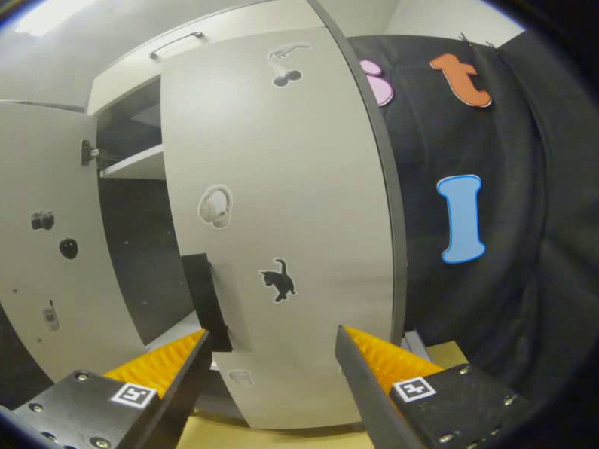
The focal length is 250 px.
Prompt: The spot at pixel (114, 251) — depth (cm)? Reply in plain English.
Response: The camera sees the spot at pixel (114, 251) at a depth of 41.3 cm.

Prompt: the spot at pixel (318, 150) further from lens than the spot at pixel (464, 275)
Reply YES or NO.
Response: NO.

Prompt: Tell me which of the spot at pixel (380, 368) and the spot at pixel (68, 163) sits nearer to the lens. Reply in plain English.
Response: The nearer to the camera, of the spot at pixel (380, 368) and the spot at pixel (68, 163), is the spot at pixel (380, 368).

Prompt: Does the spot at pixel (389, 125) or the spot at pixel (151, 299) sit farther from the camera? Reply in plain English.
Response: Of the spot at pixel (389, 125) and the spot at pixel (151, 299), the one farther from the camera is the spot at pixel (389, 125).

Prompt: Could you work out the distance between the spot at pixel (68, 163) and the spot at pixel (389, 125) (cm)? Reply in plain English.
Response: The segment joining the spot at pixel (68, 163) and the spot at pixel (389, 125) has a length of 82.4 cm.

